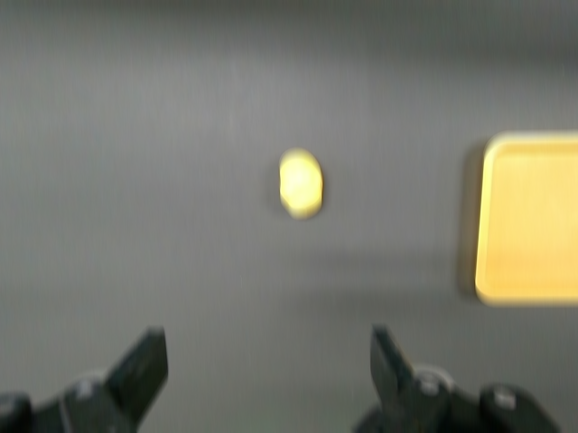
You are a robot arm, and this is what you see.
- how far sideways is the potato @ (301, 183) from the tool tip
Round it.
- 2 centimetres right
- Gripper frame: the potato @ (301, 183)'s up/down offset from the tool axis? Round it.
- 9 centimetres up
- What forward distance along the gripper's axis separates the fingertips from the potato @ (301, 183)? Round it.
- 36 centimetres
